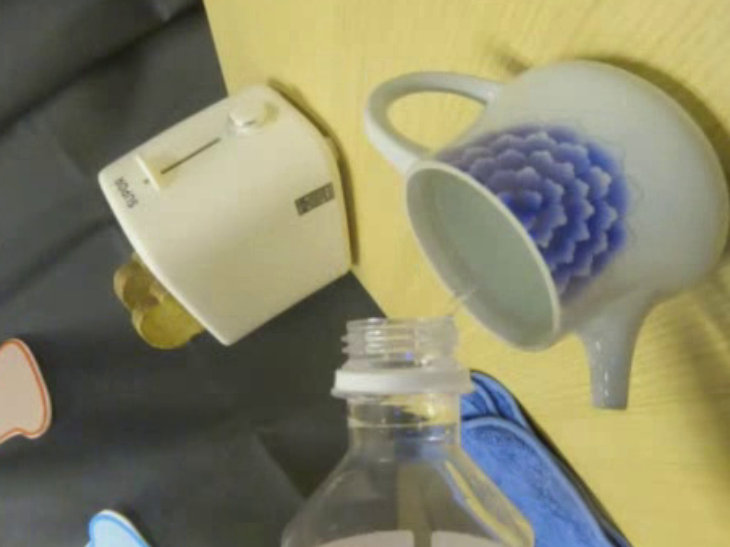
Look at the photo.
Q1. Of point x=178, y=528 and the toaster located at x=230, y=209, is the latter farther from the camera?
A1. no

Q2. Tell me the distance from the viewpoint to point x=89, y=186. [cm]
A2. about 62.4 cm

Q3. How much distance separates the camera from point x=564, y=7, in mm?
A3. about 132 mm

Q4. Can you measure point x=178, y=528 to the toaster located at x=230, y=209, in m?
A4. about 0.374 m

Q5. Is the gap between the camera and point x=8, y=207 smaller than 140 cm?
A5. yes

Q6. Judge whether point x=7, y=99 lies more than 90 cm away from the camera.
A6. no

